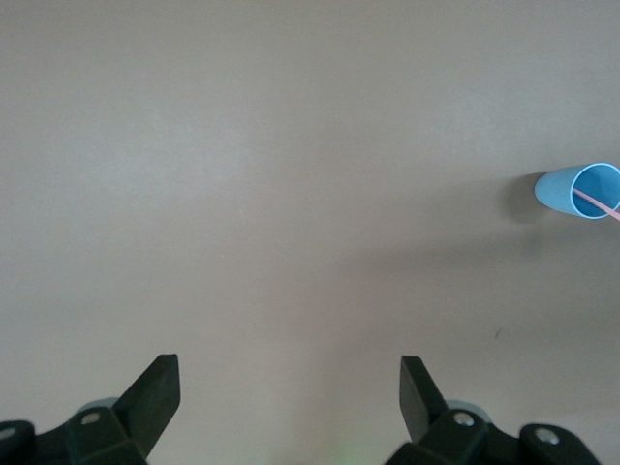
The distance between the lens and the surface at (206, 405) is 26.2 inches.
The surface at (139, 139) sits 23.4 inches from the camera.
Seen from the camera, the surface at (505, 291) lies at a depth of 25.4 inches.
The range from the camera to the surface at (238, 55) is 22.8 inches.
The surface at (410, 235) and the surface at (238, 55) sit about 15.6 inches from each other.
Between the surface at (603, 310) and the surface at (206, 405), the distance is 28.3 inches.
